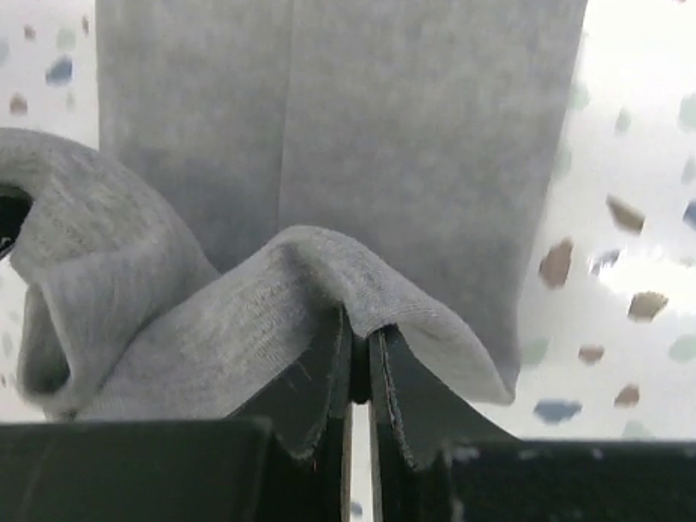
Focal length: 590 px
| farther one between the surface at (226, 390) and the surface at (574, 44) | the surface at (574, 44) |
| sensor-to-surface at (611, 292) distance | 9 in |
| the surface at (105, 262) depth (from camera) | 6 in |
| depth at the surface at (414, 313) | 6 in |
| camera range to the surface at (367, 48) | 9 in |
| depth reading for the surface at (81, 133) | 11 in |
